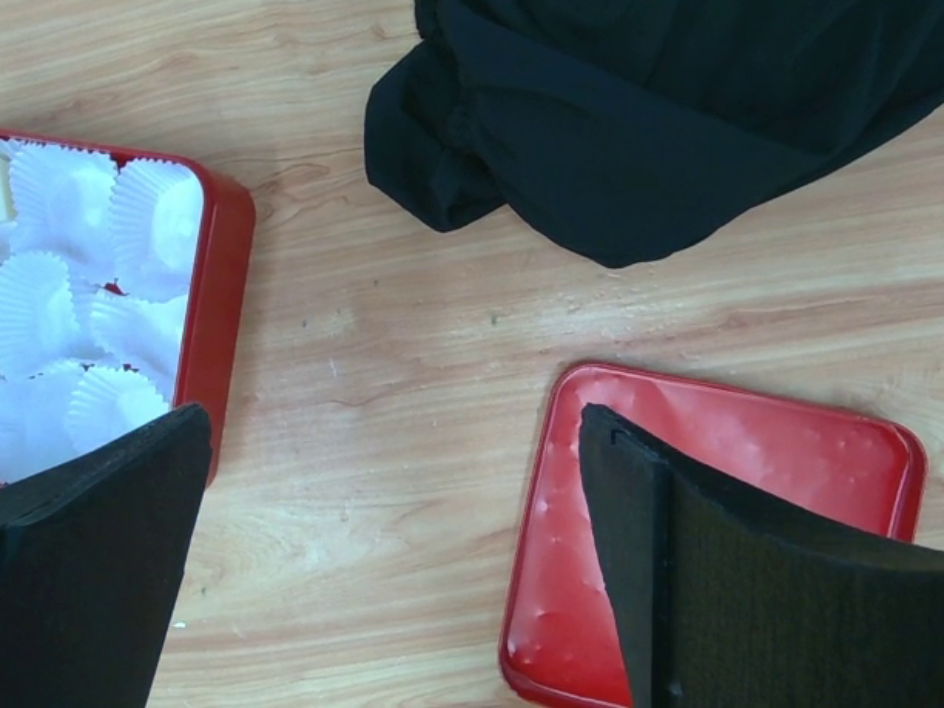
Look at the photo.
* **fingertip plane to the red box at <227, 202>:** 18 cm
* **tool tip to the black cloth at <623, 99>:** 19 cm
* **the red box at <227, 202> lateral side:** Left
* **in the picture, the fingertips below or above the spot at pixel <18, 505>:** Above
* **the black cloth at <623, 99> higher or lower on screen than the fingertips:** Higher
